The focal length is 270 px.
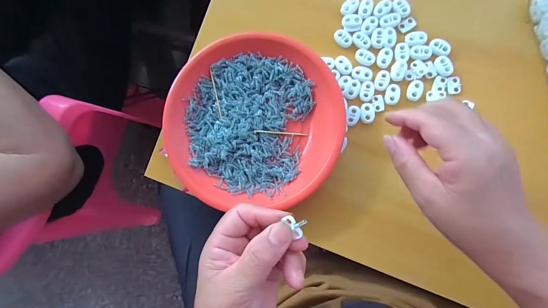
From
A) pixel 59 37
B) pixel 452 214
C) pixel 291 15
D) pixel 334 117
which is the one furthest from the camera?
pixel 59 37

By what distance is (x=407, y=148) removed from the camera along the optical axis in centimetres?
21.3

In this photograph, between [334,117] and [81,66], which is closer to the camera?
[334,117]

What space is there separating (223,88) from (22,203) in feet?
0.91

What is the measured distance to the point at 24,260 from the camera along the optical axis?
2.826ft

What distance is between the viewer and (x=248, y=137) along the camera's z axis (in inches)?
11.81

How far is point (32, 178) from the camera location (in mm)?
324

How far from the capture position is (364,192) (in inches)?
11.62

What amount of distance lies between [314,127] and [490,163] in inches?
6.27

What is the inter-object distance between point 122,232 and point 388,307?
3.064 ft

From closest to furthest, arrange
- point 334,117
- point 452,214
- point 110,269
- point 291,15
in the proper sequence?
point 452,214
point 334,117
point 291,15
point 110,269

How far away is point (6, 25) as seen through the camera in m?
0.47

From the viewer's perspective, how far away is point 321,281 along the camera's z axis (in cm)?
29.5

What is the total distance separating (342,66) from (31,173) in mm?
390

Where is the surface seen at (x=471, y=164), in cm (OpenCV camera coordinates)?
(12.8, 0.7, 17.5)

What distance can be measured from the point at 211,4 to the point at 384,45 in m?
0.21

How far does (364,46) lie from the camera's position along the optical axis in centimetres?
30.1

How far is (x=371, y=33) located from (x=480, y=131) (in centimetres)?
17.1

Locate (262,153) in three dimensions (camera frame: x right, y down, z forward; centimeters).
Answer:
(-1.2, 0.0, 30.0)

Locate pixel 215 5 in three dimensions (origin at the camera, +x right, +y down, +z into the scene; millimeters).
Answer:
(-74, -188, 340)

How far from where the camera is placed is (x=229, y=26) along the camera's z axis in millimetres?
355

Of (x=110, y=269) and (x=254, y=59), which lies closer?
(x=254, y=59)

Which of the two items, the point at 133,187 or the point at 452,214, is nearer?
the point at 452,214
